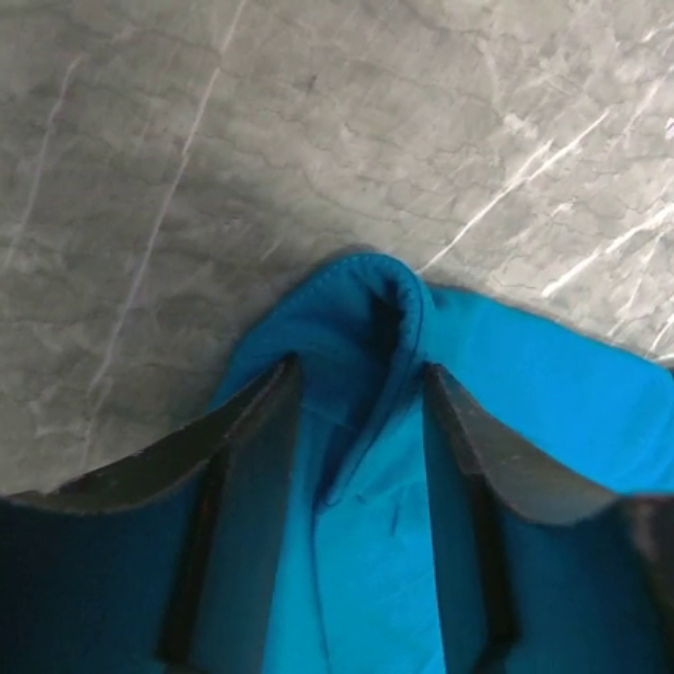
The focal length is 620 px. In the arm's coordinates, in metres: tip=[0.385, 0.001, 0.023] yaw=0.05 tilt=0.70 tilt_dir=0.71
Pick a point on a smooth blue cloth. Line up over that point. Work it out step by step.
Smooth blue cloth: pixel (356, 604)
Where the gripper would land: (345, 362)
Error right in the image ≈ 0.007 m
Error up in the image ≈ -0.106 m
Image right, in the arm's axes = (cos(yaw), sin(yaw)) = (cos(0.05), sin(0.05)) = (0.999, 0.050)
Image up, in the arm's axes = (-sin(yaw), cos(yaw)) = (-0.050, 0.999)
Move = error right · image right + error up · image up = 0.007 · (0.999, 0.050) + (-0.106) · (-0.050, 0.999) = (0.012, -0.106) m
New position = tip + move = (0.385, 0.001) + (0.012, -0.106) = (0.397, -0.105) m
Distance to move = √(0.012² + (-0.106)²) = 0.107 m
Lined up to begin with (within 0.02 m)? 0.107 ≥ 0.02, so no
